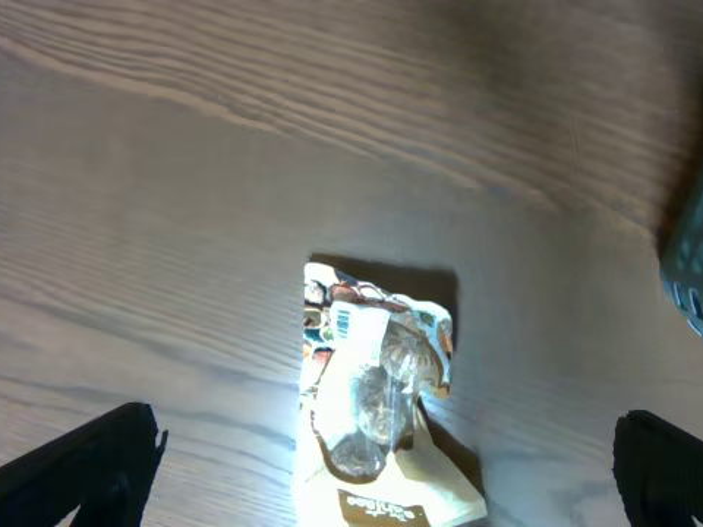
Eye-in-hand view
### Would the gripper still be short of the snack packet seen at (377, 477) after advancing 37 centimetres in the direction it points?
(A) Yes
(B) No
B

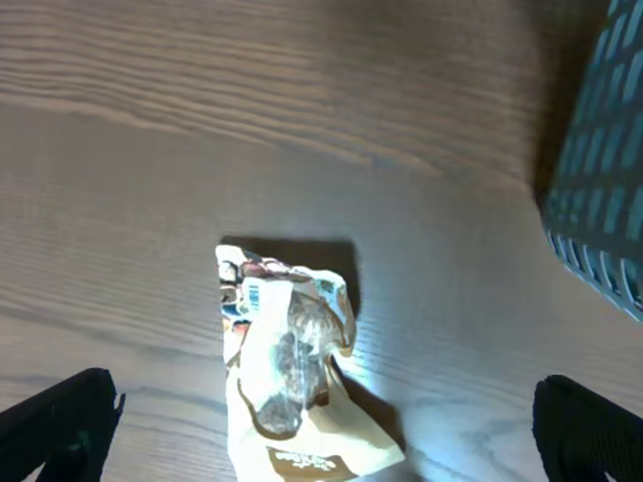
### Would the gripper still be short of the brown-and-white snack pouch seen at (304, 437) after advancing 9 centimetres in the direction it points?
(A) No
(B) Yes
B

